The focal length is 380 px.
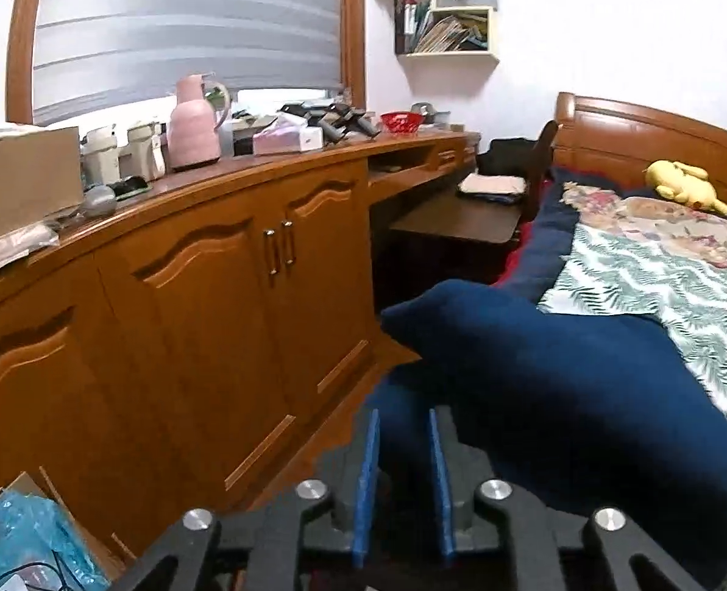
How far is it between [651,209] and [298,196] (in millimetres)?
1401

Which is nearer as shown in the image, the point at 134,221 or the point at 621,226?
the point at 134,221

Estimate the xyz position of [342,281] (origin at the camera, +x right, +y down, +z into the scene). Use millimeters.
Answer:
(-57, -38, 993)

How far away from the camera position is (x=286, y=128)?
2.591 feet

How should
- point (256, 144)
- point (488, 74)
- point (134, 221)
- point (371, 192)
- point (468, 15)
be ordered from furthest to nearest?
point (488, 74) → point (468, 15) → point (371, 192) → point (256, 144) → point (134, 221)

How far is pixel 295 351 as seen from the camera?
0.870m

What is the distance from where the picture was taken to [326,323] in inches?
38.02

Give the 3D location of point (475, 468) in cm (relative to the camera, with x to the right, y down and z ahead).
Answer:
(2.6, 4.1, 7.9)

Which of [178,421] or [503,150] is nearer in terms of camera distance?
[178,421]

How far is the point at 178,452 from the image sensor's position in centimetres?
58.9

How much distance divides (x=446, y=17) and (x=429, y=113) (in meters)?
0.581

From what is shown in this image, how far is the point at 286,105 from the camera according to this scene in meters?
1.004

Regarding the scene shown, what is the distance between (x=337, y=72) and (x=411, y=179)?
68.3 cm

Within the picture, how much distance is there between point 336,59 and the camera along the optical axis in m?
1.424

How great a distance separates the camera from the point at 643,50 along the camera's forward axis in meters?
1.207

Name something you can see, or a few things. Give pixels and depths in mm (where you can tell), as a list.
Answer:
- yellow plush toy (687, 184): 1161 mm
- dark blue garment (562, 397)
- long wooden cabinet (196, 294): 591 mm

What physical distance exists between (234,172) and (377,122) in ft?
4.002

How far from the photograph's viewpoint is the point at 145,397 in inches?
20.46
